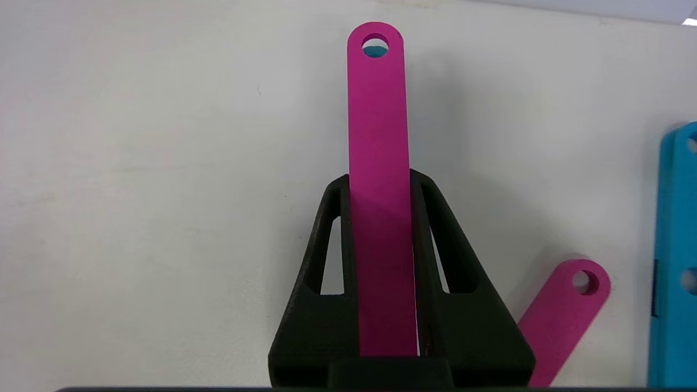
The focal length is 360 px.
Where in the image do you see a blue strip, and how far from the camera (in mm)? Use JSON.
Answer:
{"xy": [675, 262], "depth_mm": 124}

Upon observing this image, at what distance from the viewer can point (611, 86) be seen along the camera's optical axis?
0.144 metres

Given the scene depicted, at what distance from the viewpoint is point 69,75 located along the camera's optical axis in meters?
0.172

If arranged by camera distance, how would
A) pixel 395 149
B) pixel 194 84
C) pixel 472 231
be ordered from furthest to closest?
pixel 194 84
pixel 472 231
pixel 395 149

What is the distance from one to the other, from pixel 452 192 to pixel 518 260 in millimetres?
36

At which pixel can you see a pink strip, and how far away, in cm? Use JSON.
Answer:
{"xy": [376, 135], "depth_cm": 12.1}

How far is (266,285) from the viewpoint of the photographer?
0.145 meters

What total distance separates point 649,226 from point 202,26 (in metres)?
0.210

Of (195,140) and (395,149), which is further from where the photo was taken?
(195,140)

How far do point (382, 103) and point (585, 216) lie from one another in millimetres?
91

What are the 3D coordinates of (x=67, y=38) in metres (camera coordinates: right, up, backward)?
(-0.141, 0.081, -0.175)

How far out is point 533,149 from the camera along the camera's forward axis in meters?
0.143

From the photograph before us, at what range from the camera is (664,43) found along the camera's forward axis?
145 mm

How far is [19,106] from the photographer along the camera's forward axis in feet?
0.565

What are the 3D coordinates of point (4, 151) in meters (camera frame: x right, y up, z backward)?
(-0.167, 0.024, -0.169)

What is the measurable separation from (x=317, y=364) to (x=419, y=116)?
11.1 cm

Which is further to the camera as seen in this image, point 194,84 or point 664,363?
point 194,84

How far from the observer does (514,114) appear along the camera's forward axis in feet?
0.481

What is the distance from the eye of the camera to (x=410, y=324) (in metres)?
0.114
